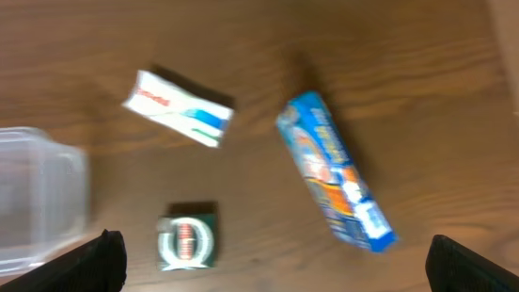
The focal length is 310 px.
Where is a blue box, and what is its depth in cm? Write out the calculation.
Position in the image: (358, 223)
Endpoints: (291, 99), (374, 252)
Size in pixels = sqrt((374 - 291)**2 + (252 - 99)**2) = 174 px
Real size ~ 16.9 cm
Depth = focal length * real size / size in pixels = 310 * 16.9 / 174 = 30.1 cm
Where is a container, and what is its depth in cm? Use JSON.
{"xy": [32, 170], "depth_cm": 37.0}
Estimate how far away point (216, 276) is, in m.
0.374
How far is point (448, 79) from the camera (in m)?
0.431
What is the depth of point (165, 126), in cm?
38.9
